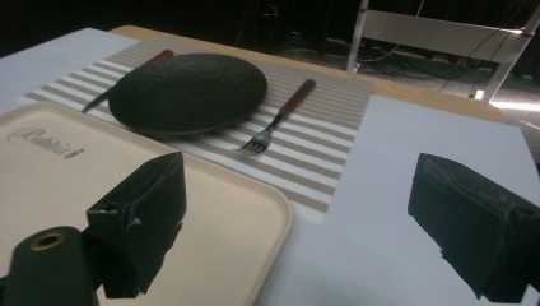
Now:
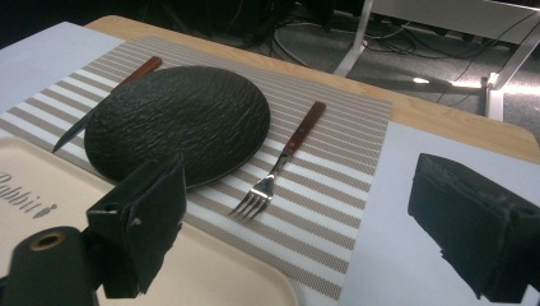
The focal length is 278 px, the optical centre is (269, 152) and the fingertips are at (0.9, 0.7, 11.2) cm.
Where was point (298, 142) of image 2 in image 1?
[291, 107]
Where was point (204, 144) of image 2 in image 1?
[210, 108]
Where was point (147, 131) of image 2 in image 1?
[161, 99]
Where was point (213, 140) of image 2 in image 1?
[218, 105]
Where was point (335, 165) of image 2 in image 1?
[324, 123]
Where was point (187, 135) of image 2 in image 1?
[196, 102]
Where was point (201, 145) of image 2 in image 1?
[208, 109]
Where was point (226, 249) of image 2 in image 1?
[229, 174]
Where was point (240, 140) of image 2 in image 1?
[241, 104]
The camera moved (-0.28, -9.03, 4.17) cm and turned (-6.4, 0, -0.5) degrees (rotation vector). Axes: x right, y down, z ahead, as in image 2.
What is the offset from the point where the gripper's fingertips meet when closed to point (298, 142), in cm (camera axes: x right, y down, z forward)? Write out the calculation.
In image 1: (291, 107)
Lens distortion: small
Corrected for the turn = (291, 107) rotated by (6.4, 0, 0.5) degrees = (292, 75)
Parallax in y = 75 - 142 = -67 px
Pixels from centre = 75 - 152 = -77 px
Depth = (focal length · move down - pixels from centre · move ahead) / parallax = (278 · (-9.03) - (-77) · 4.17) / (-67) = (-2510.34 - (-321.09)) / (-67) = -2189.25 / (-67) = 32.7 cm
Right of the camera = (x - centre x) · depth / focal length = (298 - 269) · 32.7 / 278 = 3.4 cm
Down from the camera = (y - centre y) · depth / focal length = (142 - 152) · 32.7 / 278 = -1.2 cm
Offset = (right, down, depth) - fingertips = (3.4, -1.2, 32.7) - (0.9, 0.7, 11.2) = (2.5, -1.9, 21.5) cm
Between the fingers? no
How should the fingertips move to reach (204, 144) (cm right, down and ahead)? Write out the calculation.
In image 1: (210, 108)
Lens distortion: small
Corrected for the turn = (210, 108) rotated by (6.4, 0, 0.5) degrees = (209, 75)
Parallax in y = 75 - 144 = -69 px
Pixels from centre = 75 - 152 = -77 px
Depth = (focal length · move down - pixels from centre · move ahead) / parallax = (278 · (-9.03) - (-77) · 4.17) / (-69) = (-2510.34 - (-321.09)) / (-69) = -2189.25 / (-69) = 31.7 cm
Right of the camera = (x - centre x) · depth / focal length = (204 - 269) · 31.7 / 278 = -7.4 cm
Down from the camera = (y - centre y) · depth / focal length = (144 - 152) · 31.7 / 278 = -0.9 cm
Offset = (right, down, depth) - fingertips = (-7.4, -0.9, 31.7) - (0.9, 0.7, 11.2) = (-8.3, -1.6, 20.5) cm
Between the fingers? no
